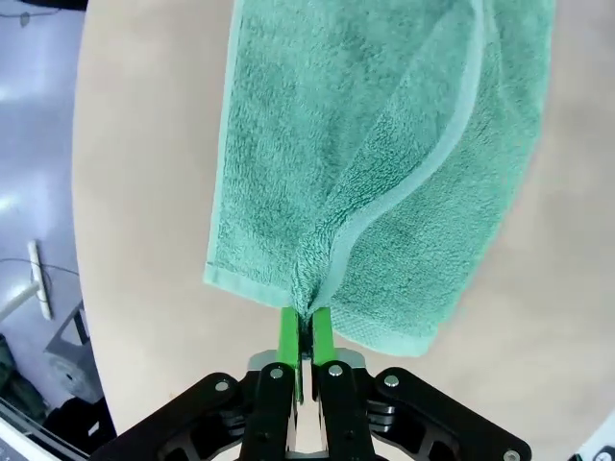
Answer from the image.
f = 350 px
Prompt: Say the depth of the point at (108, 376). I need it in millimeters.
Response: 316 mm

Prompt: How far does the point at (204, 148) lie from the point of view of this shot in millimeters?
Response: 209 mm

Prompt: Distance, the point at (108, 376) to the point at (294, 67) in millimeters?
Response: 351 mm

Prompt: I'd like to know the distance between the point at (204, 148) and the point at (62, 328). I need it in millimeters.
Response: 1506 mm

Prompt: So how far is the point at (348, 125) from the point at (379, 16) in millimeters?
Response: 65 mm

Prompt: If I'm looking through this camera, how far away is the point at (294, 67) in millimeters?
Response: 180 mm

